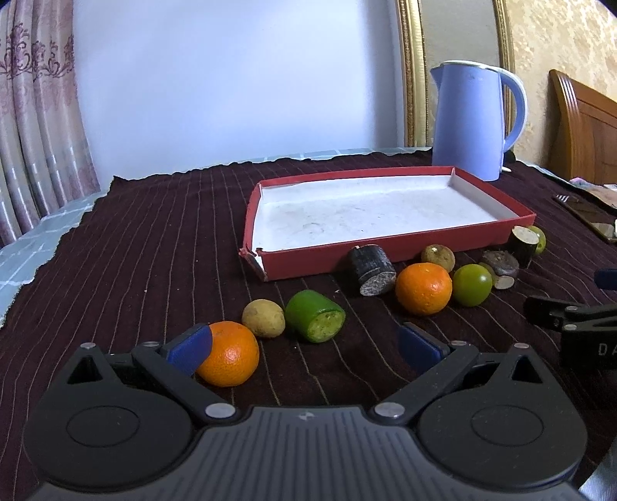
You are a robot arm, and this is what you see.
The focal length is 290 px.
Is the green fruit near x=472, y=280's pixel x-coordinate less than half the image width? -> no
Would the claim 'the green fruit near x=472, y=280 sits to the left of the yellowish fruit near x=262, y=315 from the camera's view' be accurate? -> no
